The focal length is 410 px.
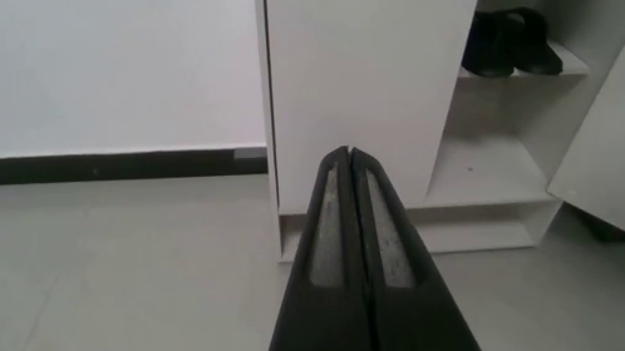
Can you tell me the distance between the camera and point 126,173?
3.327 ft

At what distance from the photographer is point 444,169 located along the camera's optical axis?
2.746ft

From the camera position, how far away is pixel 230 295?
79.7cm

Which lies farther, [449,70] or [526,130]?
[526,130]

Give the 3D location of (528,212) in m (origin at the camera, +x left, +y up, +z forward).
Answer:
(-0.467, -0.080, 0.877)

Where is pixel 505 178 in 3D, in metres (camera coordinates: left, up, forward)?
(-0.389, -0.006, 0.824)

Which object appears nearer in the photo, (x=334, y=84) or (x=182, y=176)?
(x=334, y=84)

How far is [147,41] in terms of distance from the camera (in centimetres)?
82.0

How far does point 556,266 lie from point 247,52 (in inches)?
31.09

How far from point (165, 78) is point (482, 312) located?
2.620 feet

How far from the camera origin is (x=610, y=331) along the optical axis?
29.82 inches

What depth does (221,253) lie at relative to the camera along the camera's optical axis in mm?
869

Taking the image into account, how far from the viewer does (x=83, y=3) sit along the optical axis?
764 millimetres

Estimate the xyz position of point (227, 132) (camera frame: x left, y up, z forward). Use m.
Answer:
(0.200, 0.102, 0.976)

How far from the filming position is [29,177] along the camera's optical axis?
3.283 feet

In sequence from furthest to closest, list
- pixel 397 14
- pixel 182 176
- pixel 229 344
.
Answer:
1. pixel 182 176
2. pixel 229 344
3. pixel 397 14

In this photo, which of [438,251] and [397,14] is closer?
[397,14]

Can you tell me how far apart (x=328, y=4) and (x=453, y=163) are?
1.599 ft

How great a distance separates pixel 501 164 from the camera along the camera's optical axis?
2.799ft

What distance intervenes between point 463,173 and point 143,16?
0.699 metres

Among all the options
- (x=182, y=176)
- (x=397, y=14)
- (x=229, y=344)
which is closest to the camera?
(x=397, y=14)

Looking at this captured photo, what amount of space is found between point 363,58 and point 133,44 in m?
0.516

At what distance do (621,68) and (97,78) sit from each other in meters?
0.947
